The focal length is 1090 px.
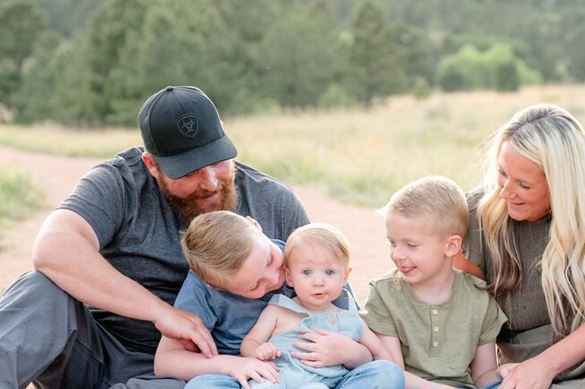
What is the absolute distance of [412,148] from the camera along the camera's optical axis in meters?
19.2

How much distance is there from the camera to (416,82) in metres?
60.7

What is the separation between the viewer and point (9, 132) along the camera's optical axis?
34.2 meters

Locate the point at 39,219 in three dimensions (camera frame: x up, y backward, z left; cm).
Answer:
(-29, -1254, 284)

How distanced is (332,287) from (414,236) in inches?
14.6

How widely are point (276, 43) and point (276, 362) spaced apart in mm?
35784

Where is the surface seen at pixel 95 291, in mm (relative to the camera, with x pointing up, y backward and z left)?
(-368, -4175, 741)

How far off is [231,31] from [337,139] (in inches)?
812

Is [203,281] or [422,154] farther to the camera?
[422,154]

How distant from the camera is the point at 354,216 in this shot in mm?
11875

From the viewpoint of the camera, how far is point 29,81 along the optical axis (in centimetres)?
4943

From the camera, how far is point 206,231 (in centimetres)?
413

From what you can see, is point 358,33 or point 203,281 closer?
point 203,281

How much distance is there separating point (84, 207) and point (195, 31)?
3313 centimetres

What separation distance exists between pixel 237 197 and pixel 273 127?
2214cm

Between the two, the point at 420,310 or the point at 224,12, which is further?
the point at 224,12

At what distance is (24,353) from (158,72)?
3158 cm

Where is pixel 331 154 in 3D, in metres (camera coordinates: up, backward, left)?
(0.63, -17.36, -0.62)

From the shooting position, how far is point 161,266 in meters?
4.52

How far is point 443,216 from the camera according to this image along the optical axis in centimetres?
420

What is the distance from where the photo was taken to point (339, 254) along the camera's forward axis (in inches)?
163

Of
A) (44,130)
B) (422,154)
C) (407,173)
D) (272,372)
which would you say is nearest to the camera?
(272,372)

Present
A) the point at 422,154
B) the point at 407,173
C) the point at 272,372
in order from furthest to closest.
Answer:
the point at 422,154 > the point at 407,173 > the point at 272,372
